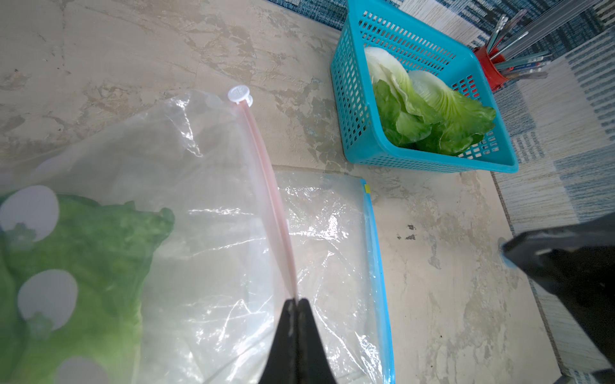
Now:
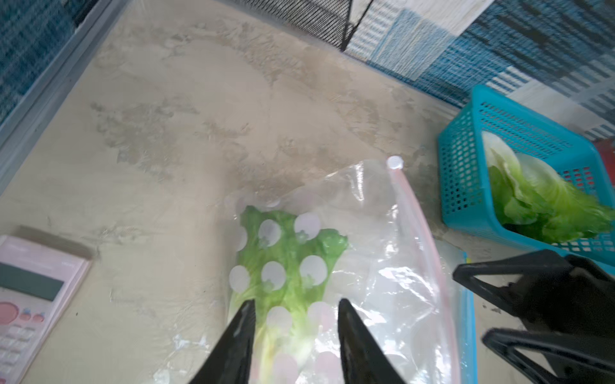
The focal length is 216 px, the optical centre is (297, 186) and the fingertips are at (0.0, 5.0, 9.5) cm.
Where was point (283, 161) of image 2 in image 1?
[100, 120]
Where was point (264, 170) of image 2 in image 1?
[63, 139]
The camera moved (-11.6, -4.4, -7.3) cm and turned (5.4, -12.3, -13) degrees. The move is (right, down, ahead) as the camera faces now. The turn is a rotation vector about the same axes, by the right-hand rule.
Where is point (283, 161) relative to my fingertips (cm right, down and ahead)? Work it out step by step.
In image 1: (100, 120)
Lens distortion: small
Corrected for the turn = (100, 120) rotated by (-5.4, 12.3, 13) degrees = (189, 118)
Disparity in x = 189 - 283 = -94 px
Pixels from centre = 189 - 297 = -108 px
Depth = (focal length * move right - pixels from centre * move ahead) / disparity = (216 * (-11.6) - (-108) * (-7.3)) / (-94) = (-2505.6 - 788.4) / (-94) = -3294 / (-94) = 35.0 cm
Right of the camera ≈ -2.3 cm
Down from the camera ≈ -3.9 cm
Offset = (right, down, depth) - fingertips = (-2.3, -3.9, 35.0) - (0.0, 5.0, 9.5) = (-2.3, -8.9, 25.5) cm
Is that point where the fingertips would close? no
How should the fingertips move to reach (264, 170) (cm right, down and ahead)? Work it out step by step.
In image 1: (63, 139)
Lens distortion: small
Corrected for the turn = (63, 139) rotated by (-5.4, 12.3, 13) degrees = (160, 129)
Disparity in x = 160 - 264 = -104 px
Pixels from centre = 160 - 297 = -137 px
Depth = (focal length * move right - pixels from centre * move ahead) / disparity = (216 * (-11.6) - (-137) * (-7.3)) / (-104) = (-2505.6 - 1000.1) / (-104) = -3505.7 / (-104) = 33.7 cm
Right of the camera ≈ -5.1 cm
Down from the camera ≈ -2.3 cm
Offset = (right, down, depth) - fingertips = (-5.1, -2.3, 33.7) - (0.0, 5.0, 9.5) = (-5.1, -7.3, 24.2) cm
Is that point where the fingertips would close? no
